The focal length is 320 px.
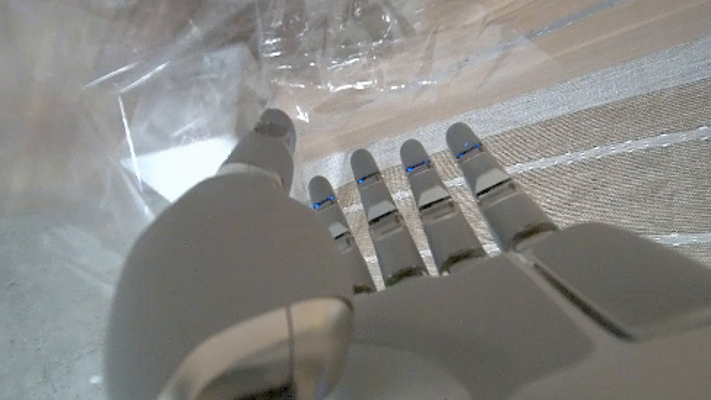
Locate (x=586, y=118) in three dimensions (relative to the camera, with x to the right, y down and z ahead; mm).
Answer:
(282, -91, 417)

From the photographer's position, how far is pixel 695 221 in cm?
36.5

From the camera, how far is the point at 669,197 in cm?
37.6

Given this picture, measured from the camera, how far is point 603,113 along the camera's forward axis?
1.332 ft

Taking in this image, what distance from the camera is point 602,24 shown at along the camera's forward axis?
23.9 cm

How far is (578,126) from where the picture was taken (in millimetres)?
423

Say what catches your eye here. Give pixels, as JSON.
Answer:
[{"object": "cellophane", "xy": [326, 19]}, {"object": "box", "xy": [187, 164]}]

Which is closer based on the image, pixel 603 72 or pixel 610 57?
pixel 610 57

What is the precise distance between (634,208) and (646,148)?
2.50 inches

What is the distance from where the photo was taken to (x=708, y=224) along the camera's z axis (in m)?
0.36

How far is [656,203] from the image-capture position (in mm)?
383

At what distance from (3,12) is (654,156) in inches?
20.73

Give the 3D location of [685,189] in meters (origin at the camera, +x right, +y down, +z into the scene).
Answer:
(0.353, -0.010, 0.368)

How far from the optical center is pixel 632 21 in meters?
0.25

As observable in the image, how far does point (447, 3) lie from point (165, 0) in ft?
0.39

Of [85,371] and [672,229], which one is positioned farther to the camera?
[85,371]

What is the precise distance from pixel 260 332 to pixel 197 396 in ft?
0.04

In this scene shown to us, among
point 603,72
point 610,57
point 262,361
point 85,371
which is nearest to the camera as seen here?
point 262,361
